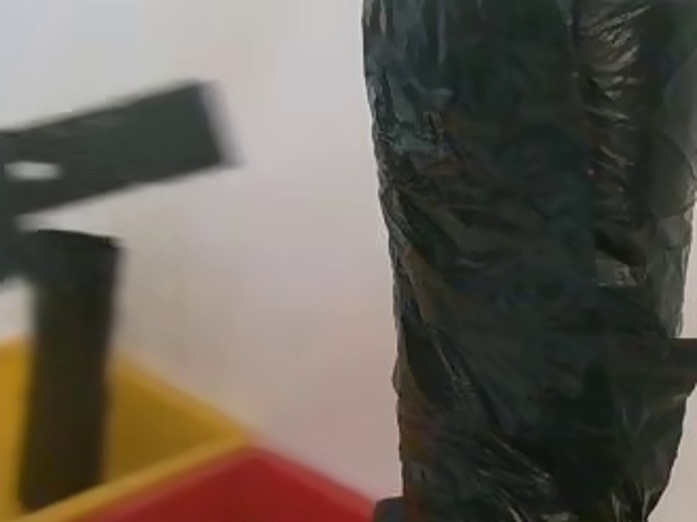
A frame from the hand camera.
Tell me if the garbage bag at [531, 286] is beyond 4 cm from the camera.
yes

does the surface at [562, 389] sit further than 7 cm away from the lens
yes

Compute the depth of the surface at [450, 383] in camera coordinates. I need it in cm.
10.8

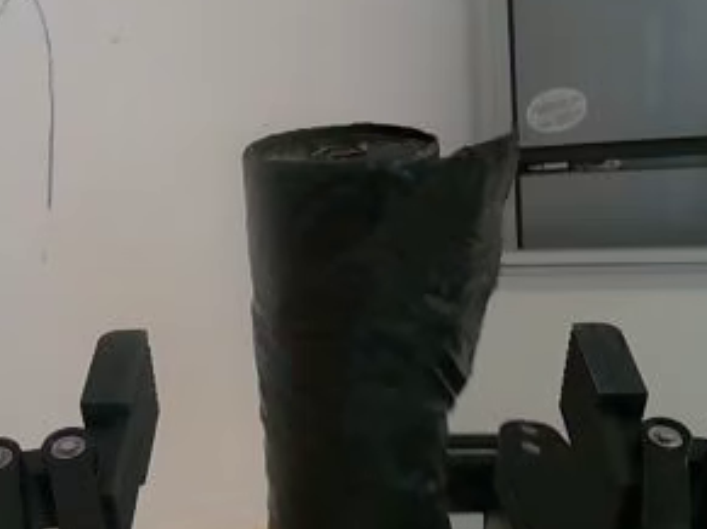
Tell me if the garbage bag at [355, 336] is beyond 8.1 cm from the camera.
yes

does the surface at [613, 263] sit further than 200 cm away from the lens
no

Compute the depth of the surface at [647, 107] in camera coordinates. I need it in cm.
116.0

